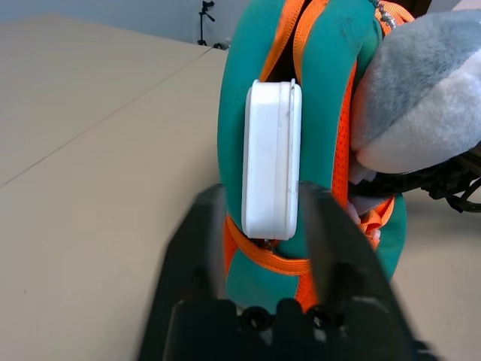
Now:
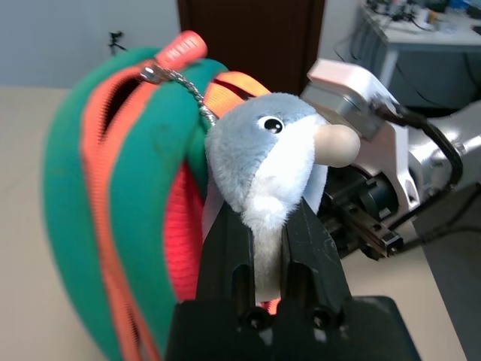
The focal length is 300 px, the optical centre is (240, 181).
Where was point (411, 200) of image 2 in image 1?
out of view
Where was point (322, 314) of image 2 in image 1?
on the gripper
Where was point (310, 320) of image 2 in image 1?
on the gripper
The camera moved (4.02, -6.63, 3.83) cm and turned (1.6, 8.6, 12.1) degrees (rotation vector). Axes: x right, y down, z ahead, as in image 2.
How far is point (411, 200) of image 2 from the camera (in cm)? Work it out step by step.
Same point in image 1: out of view, so can't triangulate
Depth by eye ~ 20.6 cm
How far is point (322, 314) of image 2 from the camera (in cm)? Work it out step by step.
Same point in image 1: it moves with the camera, so can't triangulate
Depth by eye ~ 6.5 cm
